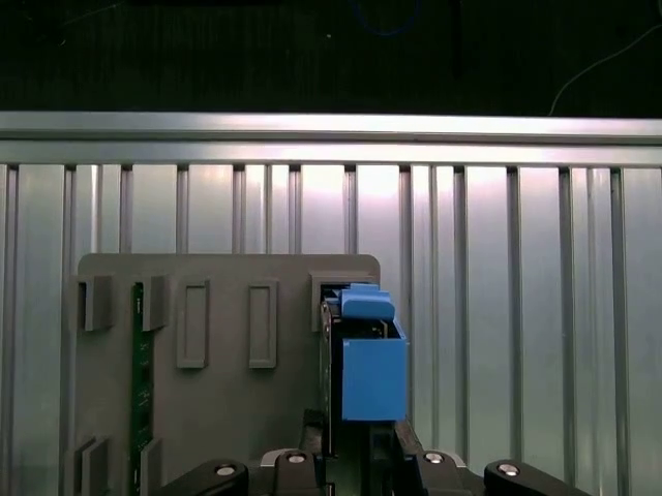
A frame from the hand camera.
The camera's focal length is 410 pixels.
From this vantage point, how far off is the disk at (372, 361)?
~12.6 centimetres.
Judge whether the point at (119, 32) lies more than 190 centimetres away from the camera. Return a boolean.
False
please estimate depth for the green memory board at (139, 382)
~25.4 centimetres.
